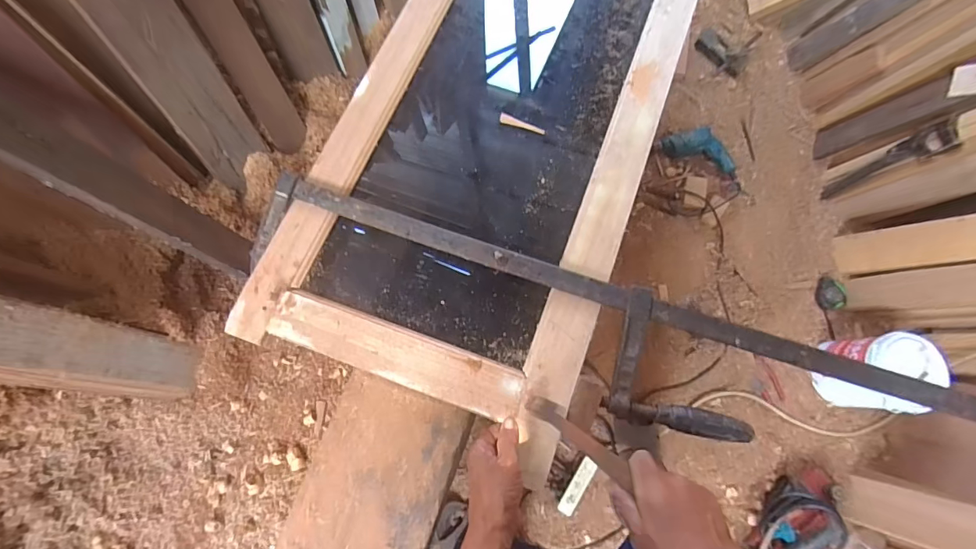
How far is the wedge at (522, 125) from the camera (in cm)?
72.4
